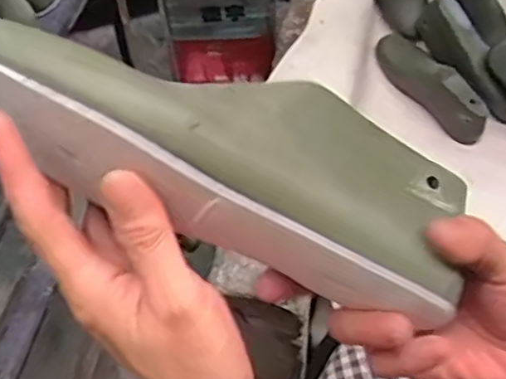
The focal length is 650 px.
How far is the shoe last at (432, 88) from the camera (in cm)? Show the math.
Opposite edges: (380, 38), (483, 131)
Physical size ~ 24.9 cm
Apparent size = sqrt((483 - 380)**2 + (131 - 38)**2) = 139 px
Depth = focal length * physical size / apparent size = 650 * 24.9 / 139 = 116.4 cm
